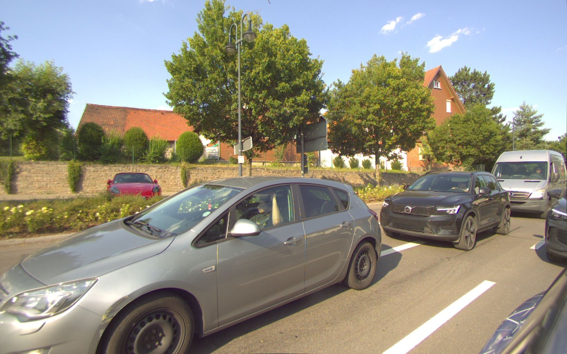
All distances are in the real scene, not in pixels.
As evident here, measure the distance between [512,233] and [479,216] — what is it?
89.1 inches

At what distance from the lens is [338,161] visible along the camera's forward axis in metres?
29.9

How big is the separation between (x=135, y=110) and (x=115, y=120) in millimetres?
3926

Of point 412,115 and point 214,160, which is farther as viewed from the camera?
point 214,160

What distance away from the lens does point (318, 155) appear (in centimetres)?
2986

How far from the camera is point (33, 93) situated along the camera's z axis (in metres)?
18.8

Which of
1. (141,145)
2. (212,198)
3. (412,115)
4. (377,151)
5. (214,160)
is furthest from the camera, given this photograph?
(214,160)

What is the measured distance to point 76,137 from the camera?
20269 millimetres

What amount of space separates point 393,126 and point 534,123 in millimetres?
36682

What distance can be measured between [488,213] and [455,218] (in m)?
1.59

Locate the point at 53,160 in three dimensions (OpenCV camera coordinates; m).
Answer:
(-15.19, -0.85, 19.68)

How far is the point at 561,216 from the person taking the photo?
488 cm

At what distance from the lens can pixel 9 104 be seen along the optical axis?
53.2 ft

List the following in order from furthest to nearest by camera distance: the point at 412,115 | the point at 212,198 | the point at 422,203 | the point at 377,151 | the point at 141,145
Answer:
the point at 141,145, the point at 377,151, the point at 412,115, the point at 422,203, the point at 212,198

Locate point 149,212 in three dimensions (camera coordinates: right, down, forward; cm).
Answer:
(-146, 43, 330)

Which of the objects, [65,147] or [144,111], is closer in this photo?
[65,147]

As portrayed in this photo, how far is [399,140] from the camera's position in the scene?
1952 centimetres

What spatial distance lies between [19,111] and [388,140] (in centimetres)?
2109

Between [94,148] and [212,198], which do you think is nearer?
[212,198]

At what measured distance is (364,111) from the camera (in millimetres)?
16326

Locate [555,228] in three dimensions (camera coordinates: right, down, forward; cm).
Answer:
(457, 88, 486)

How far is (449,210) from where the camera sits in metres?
5.83

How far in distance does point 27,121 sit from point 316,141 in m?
17.2
